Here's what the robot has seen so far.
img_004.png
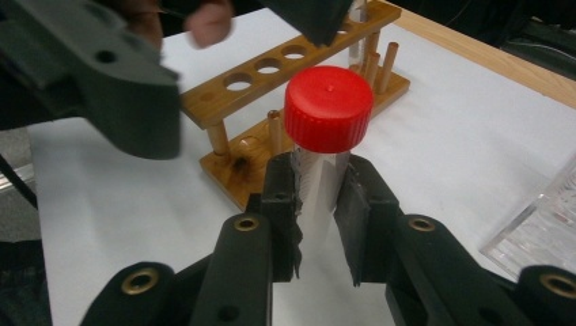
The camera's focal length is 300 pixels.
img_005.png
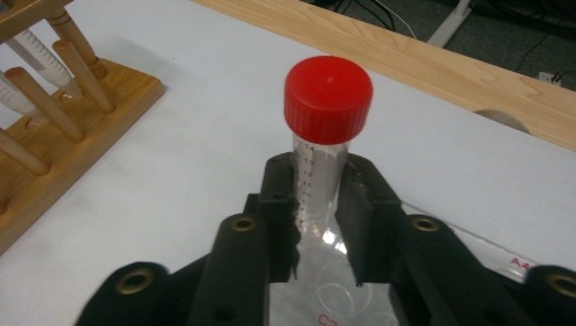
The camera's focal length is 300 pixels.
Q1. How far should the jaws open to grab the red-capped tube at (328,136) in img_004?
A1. My estimate is 1.7 cm.

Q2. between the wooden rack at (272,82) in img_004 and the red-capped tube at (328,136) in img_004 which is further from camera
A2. The wooden rack, I'd say.

